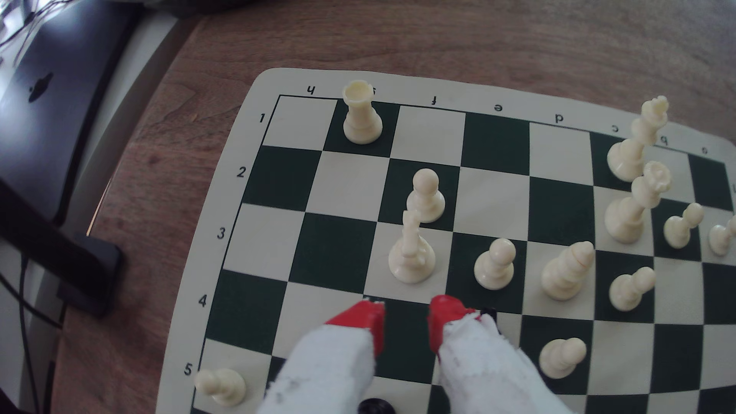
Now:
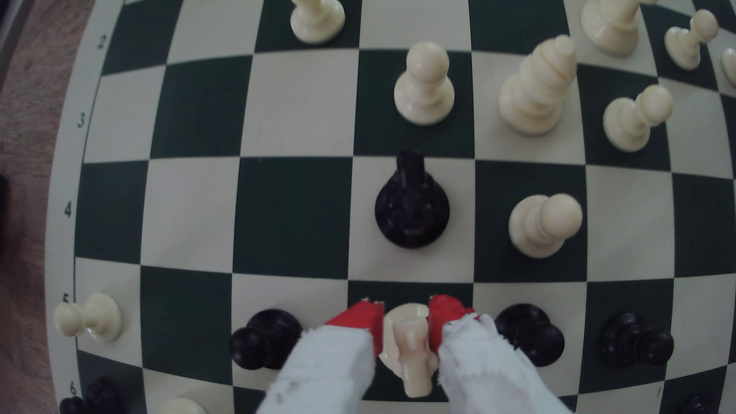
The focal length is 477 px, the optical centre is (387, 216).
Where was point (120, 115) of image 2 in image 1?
[262, 241]
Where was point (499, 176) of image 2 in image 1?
[537, 325]
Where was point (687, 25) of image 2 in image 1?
[681, 215]
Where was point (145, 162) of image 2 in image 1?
[284, 283]
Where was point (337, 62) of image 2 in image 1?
[438, 238]
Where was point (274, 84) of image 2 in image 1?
[393, 247]
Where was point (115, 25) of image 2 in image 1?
[254, 160]
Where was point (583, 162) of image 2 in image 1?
[592, 318]
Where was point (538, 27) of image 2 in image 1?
[574, 223]
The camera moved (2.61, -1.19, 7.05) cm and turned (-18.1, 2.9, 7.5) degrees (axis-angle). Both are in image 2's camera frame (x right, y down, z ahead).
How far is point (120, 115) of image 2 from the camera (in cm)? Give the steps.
In image 1: (262, 241)
Lens distortion: too large to triangulate
Depth by eye ≈ 15.1 cm
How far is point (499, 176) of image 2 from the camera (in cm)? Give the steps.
In image 1: (537, 325)
Lens distortion: too large to triangulate
Depth by eye ≈ 14.1 cm
